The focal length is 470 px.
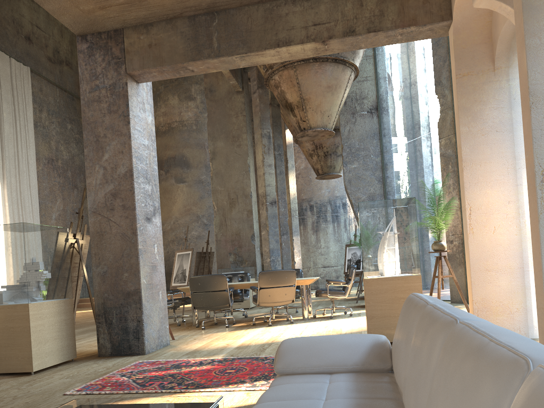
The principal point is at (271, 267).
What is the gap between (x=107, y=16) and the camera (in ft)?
17.2

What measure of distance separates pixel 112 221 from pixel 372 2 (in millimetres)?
3772

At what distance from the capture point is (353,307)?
973 centimetres

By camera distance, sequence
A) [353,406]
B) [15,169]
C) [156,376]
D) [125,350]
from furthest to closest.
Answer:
[15,169] > [125,350] > [156,376] > [353,406]

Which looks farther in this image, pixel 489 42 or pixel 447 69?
pixel 447 69

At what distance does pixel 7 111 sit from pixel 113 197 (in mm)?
12685

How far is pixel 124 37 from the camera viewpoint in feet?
18.0

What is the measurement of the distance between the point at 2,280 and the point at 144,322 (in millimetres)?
46643

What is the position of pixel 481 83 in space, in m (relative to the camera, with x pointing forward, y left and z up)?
(4.83, -2.17, 1.90)

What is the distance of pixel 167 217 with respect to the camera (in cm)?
1969

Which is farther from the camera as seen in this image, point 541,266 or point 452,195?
point 452,195

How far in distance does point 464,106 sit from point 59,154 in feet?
55.9

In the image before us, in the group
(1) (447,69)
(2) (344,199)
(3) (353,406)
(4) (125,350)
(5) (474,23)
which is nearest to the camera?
(3) (353,406)

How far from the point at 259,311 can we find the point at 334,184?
31.3 ft

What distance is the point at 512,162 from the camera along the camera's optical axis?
478cm

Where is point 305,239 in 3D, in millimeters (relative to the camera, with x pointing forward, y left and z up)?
(18607, -1344, 1108)

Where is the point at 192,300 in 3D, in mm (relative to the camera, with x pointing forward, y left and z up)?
(7617, 1296, -552)

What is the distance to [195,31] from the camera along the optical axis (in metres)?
5.33

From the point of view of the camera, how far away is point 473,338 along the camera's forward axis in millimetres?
967

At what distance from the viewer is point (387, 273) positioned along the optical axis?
108ft

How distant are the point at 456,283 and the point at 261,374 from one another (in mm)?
2880

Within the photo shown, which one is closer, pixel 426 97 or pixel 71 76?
pixel 71 76

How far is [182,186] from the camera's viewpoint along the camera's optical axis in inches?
768
